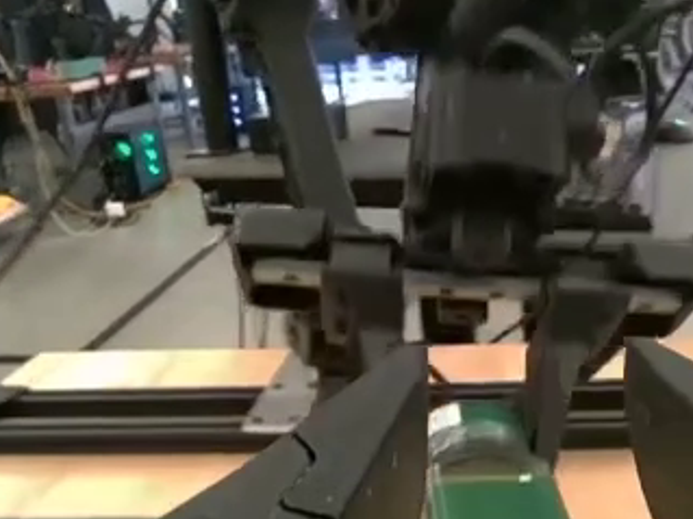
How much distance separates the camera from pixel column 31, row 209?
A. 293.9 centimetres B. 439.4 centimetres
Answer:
B
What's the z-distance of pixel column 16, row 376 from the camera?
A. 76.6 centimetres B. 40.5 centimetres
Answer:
A
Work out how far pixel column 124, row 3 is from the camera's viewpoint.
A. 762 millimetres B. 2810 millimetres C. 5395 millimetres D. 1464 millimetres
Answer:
C
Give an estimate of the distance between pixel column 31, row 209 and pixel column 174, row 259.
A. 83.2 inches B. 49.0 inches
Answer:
B
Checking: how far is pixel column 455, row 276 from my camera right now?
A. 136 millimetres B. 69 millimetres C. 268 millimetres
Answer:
C
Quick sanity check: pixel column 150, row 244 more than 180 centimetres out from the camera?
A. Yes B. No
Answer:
A
